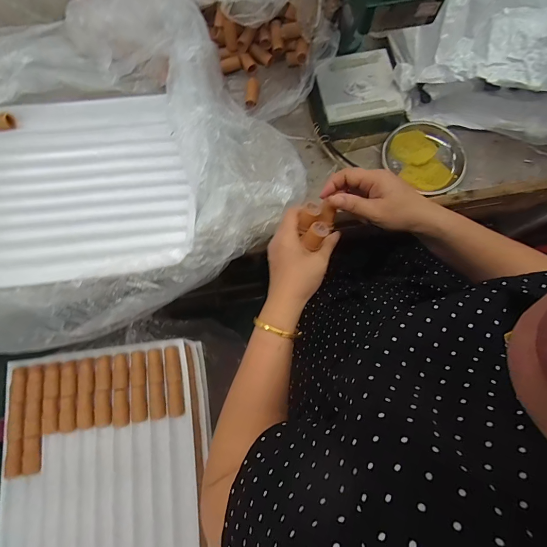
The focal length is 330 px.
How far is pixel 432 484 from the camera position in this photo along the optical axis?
13.5 centimetres

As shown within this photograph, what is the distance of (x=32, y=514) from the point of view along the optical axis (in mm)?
527

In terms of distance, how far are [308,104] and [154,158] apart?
0.275 metres

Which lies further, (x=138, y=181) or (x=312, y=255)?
(x=138, y=181)

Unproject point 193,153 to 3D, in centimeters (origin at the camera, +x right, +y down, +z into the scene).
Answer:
(-11.5, -17.4, 48.1)

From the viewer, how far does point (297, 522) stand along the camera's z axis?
15.7 cm

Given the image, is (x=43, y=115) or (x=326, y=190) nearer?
(x=326, y=190)

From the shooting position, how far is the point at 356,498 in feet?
0.477

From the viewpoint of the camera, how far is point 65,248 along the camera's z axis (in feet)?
1.558

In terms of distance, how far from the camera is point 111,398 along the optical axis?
560 mm

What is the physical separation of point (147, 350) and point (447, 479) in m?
0.544

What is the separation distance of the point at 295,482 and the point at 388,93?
54.9 centimetres

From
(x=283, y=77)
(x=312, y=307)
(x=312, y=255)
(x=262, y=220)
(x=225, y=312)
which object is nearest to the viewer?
(x=312, y=255)

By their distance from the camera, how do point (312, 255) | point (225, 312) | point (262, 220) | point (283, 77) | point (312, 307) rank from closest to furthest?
point (312, 255) < point (262, 220) < point (312, 307) < point (283, 77) < point (225, 312)

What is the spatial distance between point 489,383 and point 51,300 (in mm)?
466

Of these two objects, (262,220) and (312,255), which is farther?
(262,220)

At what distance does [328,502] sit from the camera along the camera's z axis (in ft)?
0.510

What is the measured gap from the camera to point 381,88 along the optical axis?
1.728 feet

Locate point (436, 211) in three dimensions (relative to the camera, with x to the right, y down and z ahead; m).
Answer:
(0.188, -0.072, 0.383)

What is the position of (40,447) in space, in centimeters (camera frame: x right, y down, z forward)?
(-38.3, 28.7, 54.6)

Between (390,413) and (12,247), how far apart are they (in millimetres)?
544

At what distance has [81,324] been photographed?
0.417m

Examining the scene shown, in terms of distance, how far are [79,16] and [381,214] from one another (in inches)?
21.72
